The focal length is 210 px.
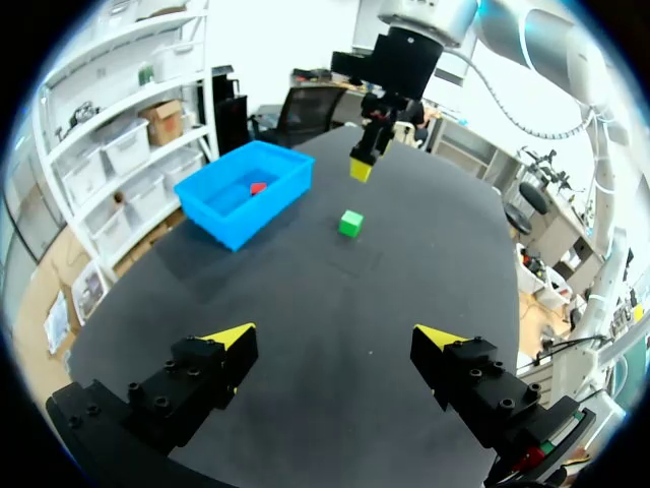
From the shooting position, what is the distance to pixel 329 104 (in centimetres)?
118.2

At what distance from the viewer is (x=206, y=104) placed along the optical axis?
962 mm

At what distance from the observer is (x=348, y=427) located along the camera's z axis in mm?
179

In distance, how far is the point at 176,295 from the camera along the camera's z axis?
0.244m

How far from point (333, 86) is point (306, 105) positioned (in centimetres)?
21.6

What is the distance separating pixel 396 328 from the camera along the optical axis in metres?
0.269

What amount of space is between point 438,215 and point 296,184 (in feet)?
1.071

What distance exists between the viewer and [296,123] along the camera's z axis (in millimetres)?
1173

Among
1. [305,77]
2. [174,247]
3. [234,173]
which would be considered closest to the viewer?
[174,247]

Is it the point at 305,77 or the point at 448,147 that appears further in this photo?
the point at 448,147

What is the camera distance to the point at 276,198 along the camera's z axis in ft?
1.151

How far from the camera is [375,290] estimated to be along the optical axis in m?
0.305

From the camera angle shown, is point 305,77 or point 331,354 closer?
point 331,354

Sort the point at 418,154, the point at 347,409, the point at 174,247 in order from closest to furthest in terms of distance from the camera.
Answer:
1. the point at 347,409
2. the point at 174,247
3. the point at 418,154

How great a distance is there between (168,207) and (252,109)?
1341mm

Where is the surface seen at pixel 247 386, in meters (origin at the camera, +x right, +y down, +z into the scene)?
(-0.099, 0.156, 0.192)

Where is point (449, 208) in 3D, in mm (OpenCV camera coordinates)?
(295, -102, 487)

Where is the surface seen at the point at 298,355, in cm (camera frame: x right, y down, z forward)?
(-4.3, 12.6, 22.9)

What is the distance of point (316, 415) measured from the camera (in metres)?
0.185

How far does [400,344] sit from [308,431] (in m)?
0.162

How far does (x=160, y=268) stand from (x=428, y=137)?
2.542m

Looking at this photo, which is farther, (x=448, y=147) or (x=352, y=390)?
(x=448, y=147)

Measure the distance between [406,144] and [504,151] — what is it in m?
2.069
